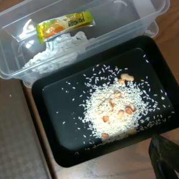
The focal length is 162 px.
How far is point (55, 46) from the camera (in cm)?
37.2
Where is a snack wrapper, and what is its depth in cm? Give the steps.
Position in the image: (64, 25)
Edges: (37, 34), (91, 14)
Apparent span = √((91 − 37)² + (34 − 14)²) = 58 px
Physical span ≈ 13.2 cm
Depth = focal length × physical span / apparent span = 162 × 13.2 / 58 = 36.9 cm
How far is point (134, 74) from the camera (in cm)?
35.1
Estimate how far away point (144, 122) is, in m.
0.331
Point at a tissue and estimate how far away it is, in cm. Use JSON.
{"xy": [52, 49], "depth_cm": 37.1}
